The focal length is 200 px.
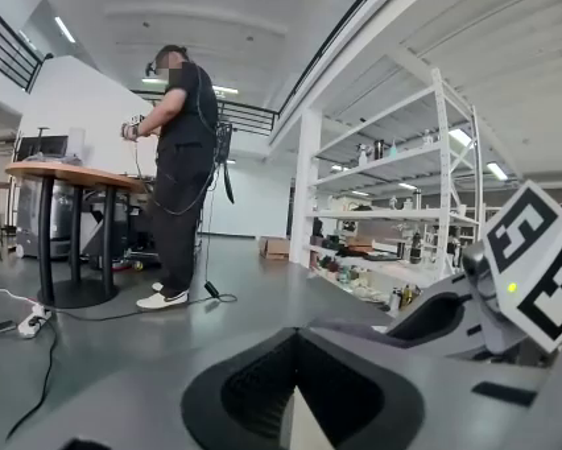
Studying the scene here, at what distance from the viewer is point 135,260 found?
1608 millimetres

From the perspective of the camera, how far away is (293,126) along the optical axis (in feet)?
11.285

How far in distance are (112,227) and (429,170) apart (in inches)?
97.83

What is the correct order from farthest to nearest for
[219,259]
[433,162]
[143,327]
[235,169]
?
1. [235,169]
2. [219,259]
3. [433,162]
4. [143,327]

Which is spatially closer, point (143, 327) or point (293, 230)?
point (143, 327)

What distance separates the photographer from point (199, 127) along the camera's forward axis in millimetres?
1020

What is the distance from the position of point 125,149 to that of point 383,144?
3831 millimetres

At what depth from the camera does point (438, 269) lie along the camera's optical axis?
0.943 metres

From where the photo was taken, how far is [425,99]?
1.097 m

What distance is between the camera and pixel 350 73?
6.249ft

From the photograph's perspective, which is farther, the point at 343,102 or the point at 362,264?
the point at 343,102

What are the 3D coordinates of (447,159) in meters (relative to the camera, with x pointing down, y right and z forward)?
(-0.401, 0.985, 0.929)

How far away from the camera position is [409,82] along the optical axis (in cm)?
201.5

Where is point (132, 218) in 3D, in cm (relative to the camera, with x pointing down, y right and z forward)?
(-6.3, -133.0, 156.8)

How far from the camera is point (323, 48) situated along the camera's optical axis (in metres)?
2.751

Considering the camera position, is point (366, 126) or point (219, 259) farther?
point (219, 259)

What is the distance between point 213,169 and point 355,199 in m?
1.496

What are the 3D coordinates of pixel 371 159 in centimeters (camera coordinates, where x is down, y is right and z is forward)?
(-65.9, 88.7, 180.1)

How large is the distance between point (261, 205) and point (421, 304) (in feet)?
19.594

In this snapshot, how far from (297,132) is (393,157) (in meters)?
2.727

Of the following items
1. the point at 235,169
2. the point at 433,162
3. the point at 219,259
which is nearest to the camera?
the point at 433,162

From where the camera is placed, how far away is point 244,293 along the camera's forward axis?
150.5 centimetres

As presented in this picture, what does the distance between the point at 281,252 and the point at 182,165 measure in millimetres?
2190
